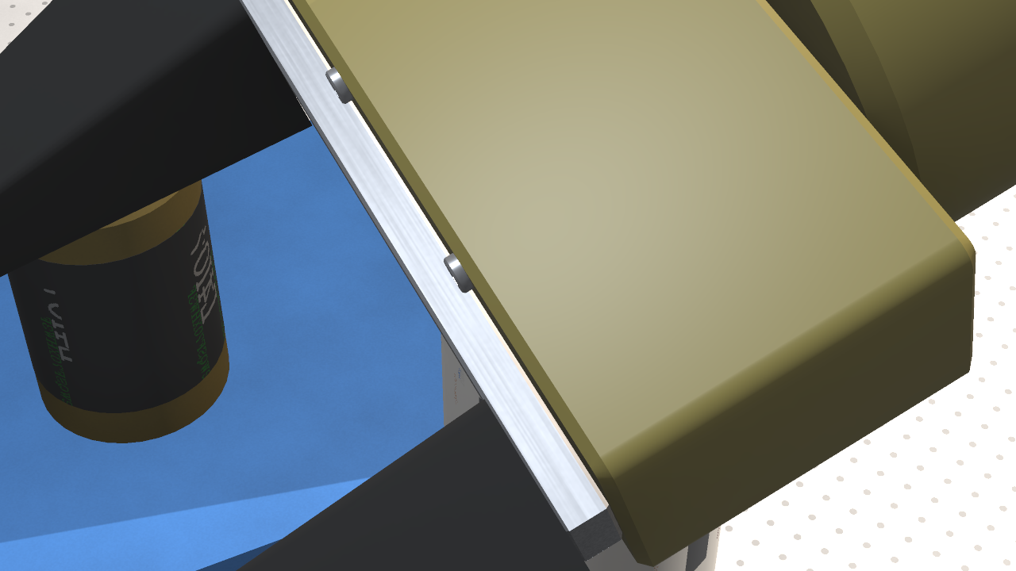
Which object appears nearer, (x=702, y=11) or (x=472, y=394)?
(x=702, y=11)

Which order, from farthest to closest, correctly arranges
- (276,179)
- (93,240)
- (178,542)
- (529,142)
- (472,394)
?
1. (276,179)
2. (178,542)
3. (93,240)
4. (472,394)
5. (529,142)

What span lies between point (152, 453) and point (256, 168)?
146mm

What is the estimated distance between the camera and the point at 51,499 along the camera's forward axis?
55.7cm

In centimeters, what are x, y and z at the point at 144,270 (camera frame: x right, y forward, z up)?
(-11.0, 52.6, 0.5)

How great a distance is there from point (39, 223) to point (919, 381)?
122 millimetres

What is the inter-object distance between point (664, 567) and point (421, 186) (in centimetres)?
25.5

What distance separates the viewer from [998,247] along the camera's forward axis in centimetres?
65.6

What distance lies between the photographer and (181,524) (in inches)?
21.66

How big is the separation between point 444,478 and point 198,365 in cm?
38.5

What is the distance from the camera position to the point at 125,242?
51.6 centimetres

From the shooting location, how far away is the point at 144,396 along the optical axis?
0.56m

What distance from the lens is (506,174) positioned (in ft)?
0.69

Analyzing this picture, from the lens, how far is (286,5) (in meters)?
0.24

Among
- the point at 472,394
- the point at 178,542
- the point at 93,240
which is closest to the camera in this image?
the point at 472,394

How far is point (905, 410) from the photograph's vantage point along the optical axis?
0.22 meters

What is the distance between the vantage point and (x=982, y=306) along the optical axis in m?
0.63

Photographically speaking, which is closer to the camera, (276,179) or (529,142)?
(529,142)

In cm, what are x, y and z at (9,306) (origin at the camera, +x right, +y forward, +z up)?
(-17.8, 62.0, -0.7)

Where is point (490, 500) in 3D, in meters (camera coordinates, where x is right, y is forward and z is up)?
(-0.002, 0.193, -0.024)

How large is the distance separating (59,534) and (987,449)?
12.02 inches

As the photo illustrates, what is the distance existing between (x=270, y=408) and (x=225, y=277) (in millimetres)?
67

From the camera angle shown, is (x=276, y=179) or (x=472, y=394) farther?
(x=276, y=179)
